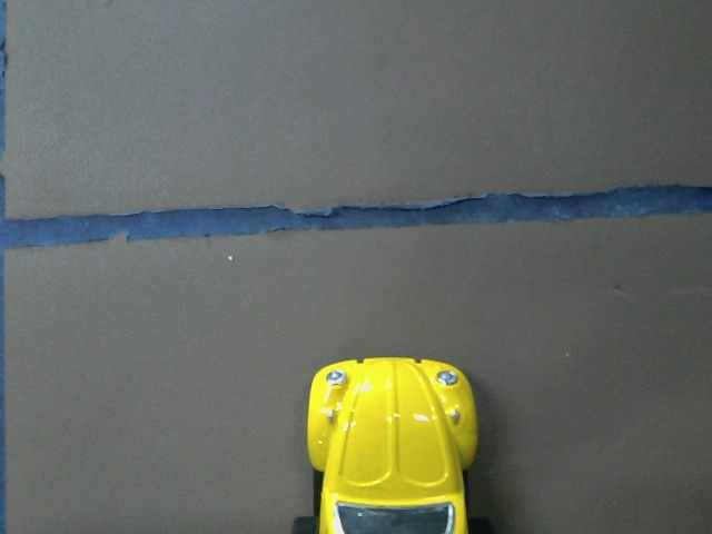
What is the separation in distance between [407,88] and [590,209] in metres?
0.07

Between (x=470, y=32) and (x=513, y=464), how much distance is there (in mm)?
139

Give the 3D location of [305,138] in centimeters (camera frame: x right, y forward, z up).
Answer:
(-1.7, 17.0, 4.3)

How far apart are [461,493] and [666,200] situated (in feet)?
0.37

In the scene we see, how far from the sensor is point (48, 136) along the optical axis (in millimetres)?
174

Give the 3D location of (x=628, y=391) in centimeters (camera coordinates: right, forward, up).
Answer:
(8.4, 15.9, -3.7)

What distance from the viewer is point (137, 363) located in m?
0.17

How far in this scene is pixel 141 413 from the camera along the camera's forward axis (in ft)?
0.54

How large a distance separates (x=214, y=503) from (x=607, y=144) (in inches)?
6.65

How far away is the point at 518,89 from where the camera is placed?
16.8 cm

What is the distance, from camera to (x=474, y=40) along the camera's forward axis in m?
0.17

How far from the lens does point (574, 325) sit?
0.16 meters

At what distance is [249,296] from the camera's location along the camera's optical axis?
0.17 metres

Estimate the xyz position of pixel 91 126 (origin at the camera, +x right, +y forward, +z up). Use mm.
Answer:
(-89, 174, 48)

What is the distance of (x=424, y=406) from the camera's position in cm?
13.3

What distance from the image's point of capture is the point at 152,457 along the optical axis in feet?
0.54

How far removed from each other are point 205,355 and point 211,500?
1.78 inches

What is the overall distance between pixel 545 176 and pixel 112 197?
141 millimetres
